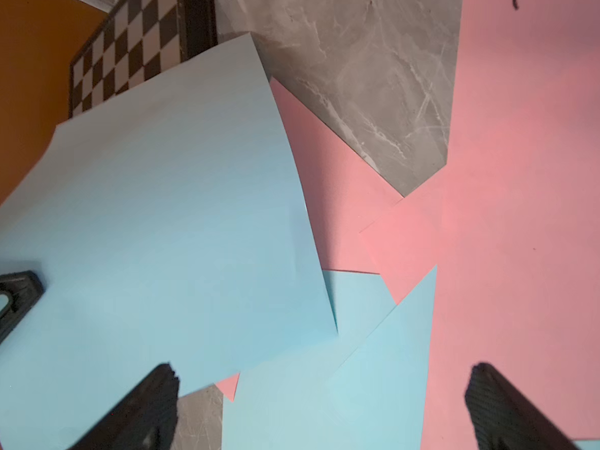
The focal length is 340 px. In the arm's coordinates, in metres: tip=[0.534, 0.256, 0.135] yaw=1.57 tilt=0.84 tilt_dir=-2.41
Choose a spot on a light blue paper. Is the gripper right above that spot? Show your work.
Light blue paper: at (156, 221)
Where the gripper would land: (460, 304)
Error right in the image ≈ -0.176 m
Error up in the image ≈ 0.045 m
Image right, in the arm's axes = (cos(yaw), sin(yaw)) = (cos(1.57), sin(1.57)) = (0.001, 1.000)
Image up, in the arm's axes = (-sin(yaw), cos(yaw)) = (-1.000, 0.001)
Move = error right * image right + error up * image up = -0.176 * (0.001, 1.000) + 0.045 * (-1.000, 0.001) = (-0.045, -0.176) m
Target = tip + move = (0.534, 0.256) + (-0.045, -0.176) = (0.489, 0.080) m
Distance to move = sqrt((-0.045)^2 + (-0.176)^2) = 0.182 m
Lined up (within 0.02 m)? 0.182 >= 0.02, so no
